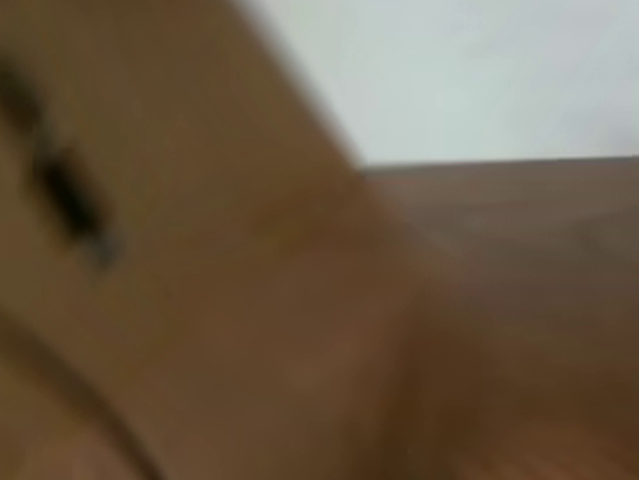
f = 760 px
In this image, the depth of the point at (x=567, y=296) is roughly 0.584 m.
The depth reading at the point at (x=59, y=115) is 0.955 m.
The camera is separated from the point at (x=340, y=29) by 0.930 m.
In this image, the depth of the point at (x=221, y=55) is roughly 1.038 m.
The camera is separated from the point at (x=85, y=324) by 0.983 m.
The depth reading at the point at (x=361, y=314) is 0.758 m.
